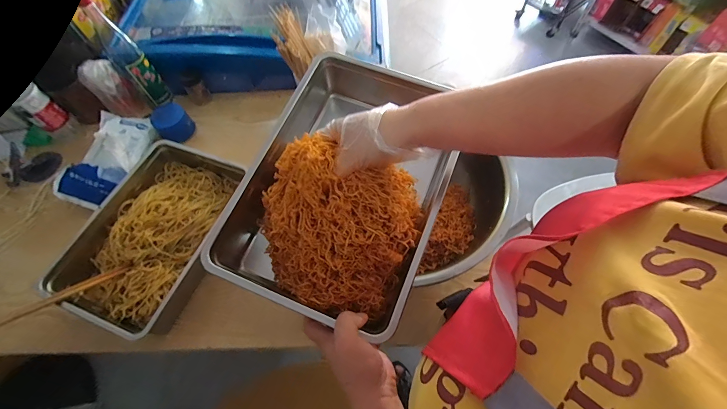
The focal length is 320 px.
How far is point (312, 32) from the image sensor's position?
1.993ft

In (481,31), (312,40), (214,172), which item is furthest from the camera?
(481,31)

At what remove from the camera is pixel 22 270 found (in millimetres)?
612

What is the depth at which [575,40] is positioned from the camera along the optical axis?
2.102 meters

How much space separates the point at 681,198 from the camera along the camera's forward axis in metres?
0.182

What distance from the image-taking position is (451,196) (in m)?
0.610

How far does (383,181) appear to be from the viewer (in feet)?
1.167

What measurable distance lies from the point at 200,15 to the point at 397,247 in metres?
1.175

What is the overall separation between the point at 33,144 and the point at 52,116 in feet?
0.304

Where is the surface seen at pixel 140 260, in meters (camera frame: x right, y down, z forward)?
(-0.386, 0.097, 0.563)

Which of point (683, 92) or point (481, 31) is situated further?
point (481, 31)

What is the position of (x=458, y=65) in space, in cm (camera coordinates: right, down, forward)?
(68.0, -99.6, 233.0)

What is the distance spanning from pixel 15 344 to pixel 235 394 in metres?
0.806

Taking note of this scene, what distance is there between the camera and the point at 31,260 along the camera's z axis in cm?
62.0

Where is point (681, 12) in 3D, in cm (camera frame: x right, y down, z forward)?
(159.8, -96.1, 163.0)

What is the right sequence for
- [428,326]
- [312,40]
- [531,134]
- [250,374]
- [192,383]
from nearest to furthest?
[531,134]
[428,326]
[312,40]
[192,383]
[250,374]

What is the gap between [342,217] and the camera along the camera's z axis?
0.336 metres

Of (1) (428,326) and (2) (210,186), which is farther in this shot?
(2) (210,186)

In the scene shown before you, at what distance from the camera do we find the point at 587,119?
275mm

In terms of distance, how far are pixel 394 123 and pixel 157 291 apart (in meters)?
0.485

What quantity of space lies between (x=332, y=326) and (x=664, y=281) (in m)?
0.262

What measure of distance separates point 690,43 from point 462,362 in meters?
2.088

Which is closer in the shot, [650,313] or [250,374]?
[650,313]
